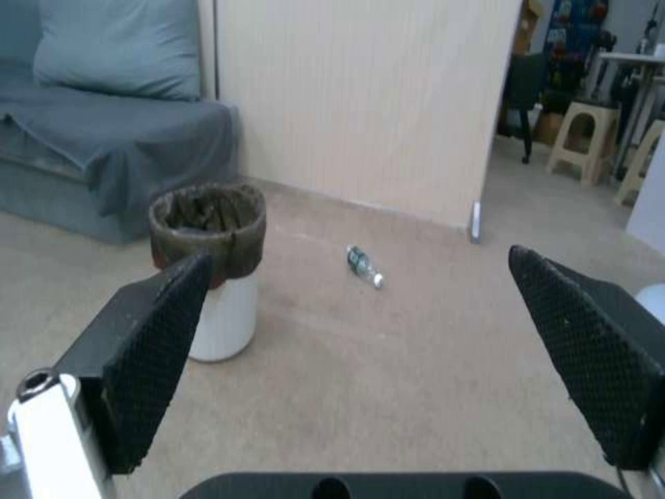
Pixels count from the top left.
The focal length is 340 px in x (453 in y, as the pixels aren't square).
Point x=232, y=28 is at a depth of 162cm.
The Euclidean distance from point x=183, y=37 to point x=480, y=256 measures 151cm.
Straight-line distance, point x=80, y=226 to point x=28, y=365: 56cm.
Relative to the camera, point x=183, y=37 sits at a depth of 157cm.
